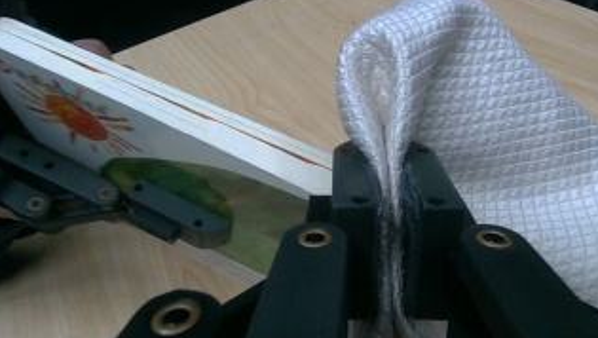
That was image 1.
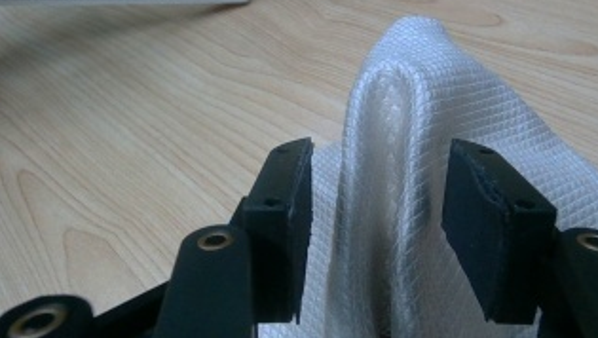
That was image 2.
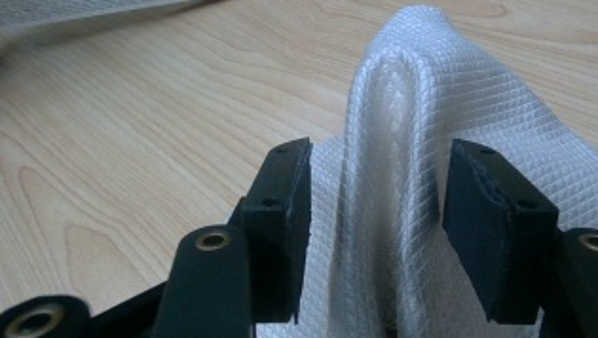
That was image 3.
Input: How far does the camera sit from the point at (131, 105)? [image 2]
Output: 24.6 cm
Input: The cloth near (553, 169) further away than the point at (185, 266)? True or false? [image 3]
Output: true
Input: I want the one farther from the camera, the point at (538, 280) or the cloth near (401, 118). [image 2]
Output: the cloth near (401, 118)
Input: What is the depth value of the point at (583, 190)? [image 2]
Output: 12.2 cm
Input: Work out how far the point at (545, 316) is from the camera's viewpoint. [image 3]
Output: 6.6 cm
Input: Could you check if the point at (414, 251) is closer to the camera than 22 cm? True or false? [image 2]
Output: true
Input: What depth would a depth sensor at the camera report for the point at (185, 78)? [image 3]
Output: 24.3 cm
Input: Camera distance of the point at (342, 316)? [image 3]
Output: 9.9 cm
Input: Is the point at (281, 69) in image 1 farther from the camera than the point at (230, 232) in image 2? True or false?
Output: true
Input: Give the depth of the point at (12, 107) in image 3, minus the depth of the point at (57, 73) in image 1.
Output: 14.9 cm
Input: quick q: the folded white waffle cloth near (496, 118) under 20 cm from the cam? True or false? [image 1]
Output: true
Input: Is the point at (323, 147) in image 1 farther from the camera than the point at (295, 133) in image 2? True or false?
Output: true
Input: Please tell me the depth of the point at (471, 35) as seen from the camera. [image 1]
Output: 11.5 cm
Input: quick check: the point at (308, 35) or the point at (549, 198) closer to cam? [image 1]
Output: the point at (549, 198)
